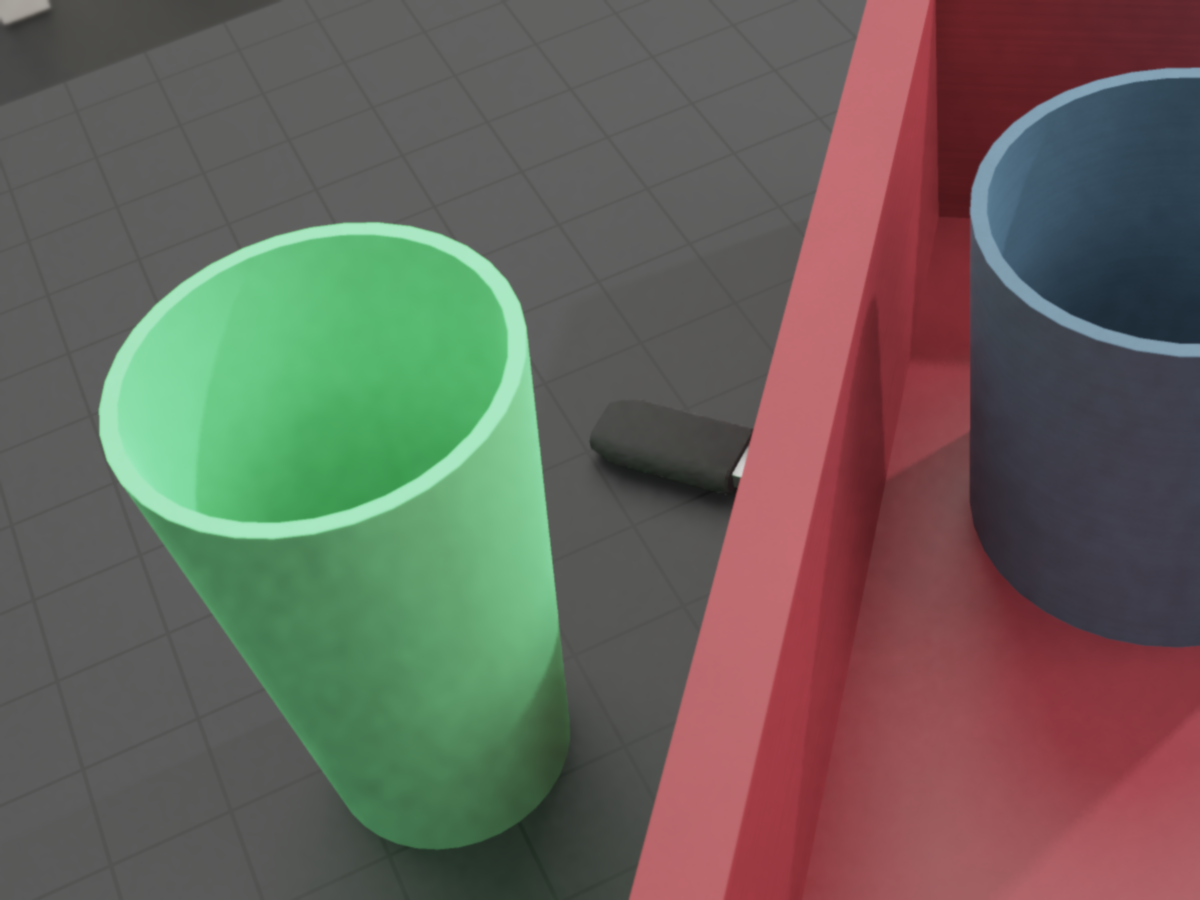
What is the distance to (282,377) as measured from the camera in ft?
1.129

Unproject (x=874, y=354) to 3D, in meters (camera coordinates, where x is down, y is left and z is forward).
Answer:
(-0.020, -0.056, 0.378)

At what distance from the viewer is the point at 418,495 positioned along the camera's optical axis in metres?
0.284

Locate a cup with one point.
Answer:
[398, 581]

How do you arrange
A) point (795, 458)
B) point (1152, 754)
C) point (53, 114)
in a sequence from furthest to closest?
point (53, 114), point (1152, 754), point (795, 458)

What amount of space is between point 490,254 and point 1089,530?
0.194 metres

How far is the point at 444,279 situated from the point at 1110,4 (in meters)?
0.180

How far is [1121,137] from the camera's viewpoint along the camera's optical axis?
0.374m

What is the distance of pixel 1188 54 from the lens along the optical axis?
0.417 metres

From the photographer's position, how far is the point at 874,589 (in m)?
0.396

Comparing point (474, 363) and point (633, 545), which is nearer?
point (474, 363)

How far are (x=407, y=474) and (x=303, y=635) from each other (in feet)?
0.220

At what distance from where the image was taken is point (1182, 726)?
363 mm

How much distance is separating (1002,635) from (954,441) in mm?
55

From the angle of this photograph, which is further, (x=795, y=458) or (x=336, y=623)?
(x=795, y=458)

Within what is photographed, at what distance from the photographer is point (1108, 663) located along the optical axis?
1.229ft

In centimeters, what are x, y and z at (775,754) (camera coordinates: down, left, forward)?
(5.0, -2.9, 30.5)

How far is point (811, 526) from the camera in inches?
12.59
